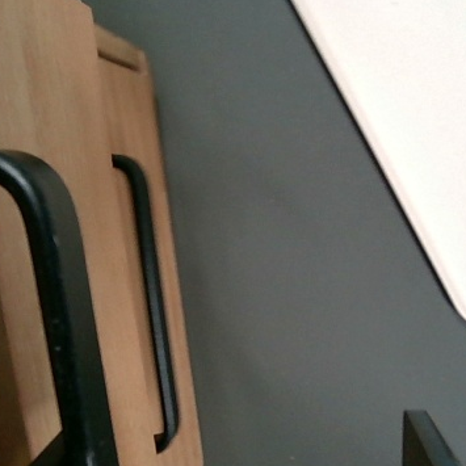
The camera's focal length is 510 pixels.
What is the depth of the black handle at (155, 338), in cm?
28.4
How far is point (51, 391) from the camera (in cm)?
16.8
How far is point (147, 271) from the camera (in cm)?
27.5
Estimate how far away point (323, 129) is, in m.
0.374
